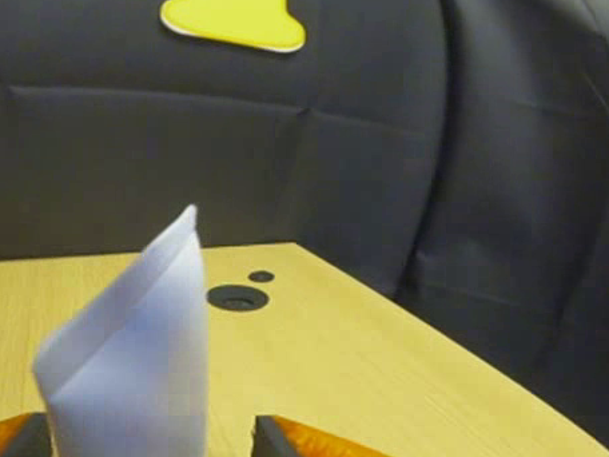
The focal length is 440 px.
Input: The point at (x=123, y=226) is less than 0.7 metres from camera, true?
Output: Yes
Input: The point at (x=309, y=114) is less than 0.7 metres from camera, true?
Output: Yes
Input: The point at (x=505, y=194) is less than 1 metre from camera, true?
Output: Yes
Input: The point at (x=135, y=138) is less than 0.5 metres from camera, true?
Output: Yes
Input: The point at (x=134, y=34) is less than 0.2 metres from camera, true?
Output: No
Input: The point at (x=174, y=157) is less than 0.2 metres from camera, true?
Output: No
